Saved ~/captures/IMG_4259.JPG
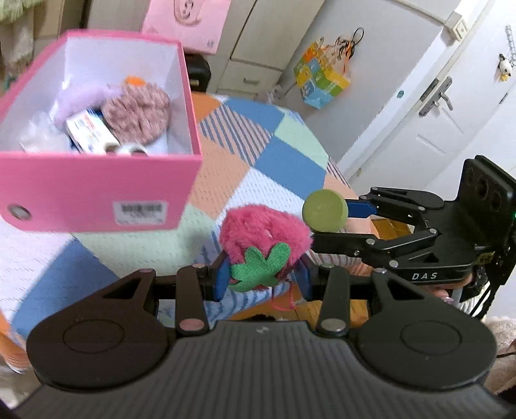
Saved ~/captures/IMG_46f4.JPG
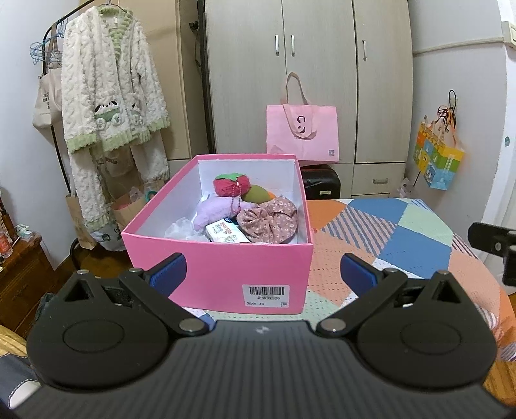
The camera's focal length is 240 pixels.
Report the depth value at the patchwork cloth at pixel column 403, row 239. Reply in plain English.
The distance from the camera to the patchwork cloth at pixel column 403, row 239 is 37.9 cm.
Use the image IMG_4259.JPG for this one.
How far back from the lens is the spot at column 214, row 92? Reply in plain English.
The estimated depth of the spot at column 214, row 92 from the camera is 118.4 cm.
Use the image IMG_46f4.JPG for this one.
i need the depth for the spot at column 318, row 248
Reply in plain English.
Measured from the camera, the spot at column 318, row 248 is 38.0 cm away.
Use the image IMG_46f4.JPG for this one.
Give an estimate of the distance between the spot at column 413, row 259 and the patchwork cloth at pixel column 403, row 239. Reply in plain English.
A straight line from the spot at column 413, row 259 to the patchwork cloth at pixel column 403, row 239 would be 5.9 cm long.
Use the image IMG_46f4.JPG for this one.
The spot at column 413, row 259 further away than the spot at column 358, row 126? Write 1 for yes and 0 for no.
0
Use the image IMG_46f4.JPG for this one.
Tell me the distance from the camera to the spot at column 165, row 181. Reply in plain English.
As far as I can tell, the spot at column 165, row 181 is 129.1 cm from the camera.
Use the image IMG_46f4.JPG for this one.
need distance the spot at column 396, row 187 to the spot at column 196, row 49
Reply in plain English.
distance from the spot at column 396, row 187 to the spot at column 196, row 49 is roughly 142.5 cm
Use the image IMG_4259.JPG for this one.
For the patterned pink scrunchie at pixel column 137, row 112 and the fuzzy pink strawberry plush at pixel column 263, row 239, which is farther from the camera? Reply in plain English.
In terms of distance to the camera, between the patterned pink scrunchie at pixel column 137, row 112 and the fuzzy pink strawberry plush at pixel column 263, row 239 the larger belongs to the patterned pink scrunchie.
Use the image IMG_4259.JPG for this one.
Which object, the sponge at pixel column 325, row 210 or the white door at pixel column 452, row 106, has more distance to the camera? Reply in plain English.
As for the sponge at pixel column 325, row 210 and the white door at pixel column 452, row 106, the farther away is the white door.
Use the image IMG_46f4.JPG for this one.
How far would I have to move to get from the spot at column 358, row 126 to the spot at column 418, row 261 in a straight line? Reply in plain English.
A string stretched from the spot at column 358, row 126 to the spot at column 418, row 261 would measure 94.1 cm.
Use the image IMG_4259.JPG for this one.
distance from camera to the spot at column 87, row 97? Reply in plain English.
In camera coordinates, the spot at column 87, row 97 has a depth of 23.0 cm.
